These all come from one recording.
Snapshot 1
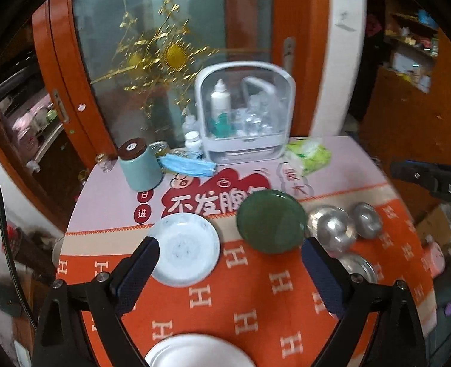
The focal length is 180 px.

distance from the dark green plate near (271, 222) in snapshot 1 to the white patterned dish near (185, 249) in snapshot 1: 215 millimeters
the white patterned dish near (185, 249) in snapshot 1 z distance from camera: 392 millimeters
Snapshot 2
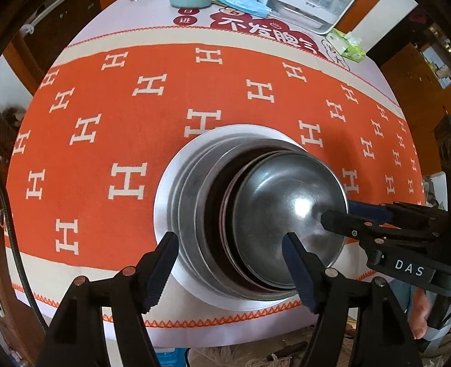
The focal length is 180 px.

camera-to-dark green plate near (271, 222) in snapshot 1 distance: 431 millimeters
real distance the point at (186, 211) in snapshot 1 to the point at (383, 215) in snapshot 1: 600 millimeters
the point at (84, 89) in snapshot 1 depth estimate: 409 millimeters
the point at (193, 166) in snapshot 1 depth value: 529 millimeters
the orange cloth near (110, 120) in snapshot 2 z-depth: 207 millimeters
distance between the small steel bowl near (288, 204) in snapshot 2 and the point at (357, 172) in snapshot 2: 242 millimeters
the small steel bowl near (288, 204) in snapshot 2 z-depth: 143 millimeters
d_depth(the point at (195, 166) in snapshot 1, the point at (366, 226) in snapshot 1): 162 millimeters
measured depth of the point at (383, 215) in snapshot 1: 409 millimeters
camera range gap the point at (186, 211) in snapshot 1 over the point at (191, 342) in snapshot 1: 223 millimeters
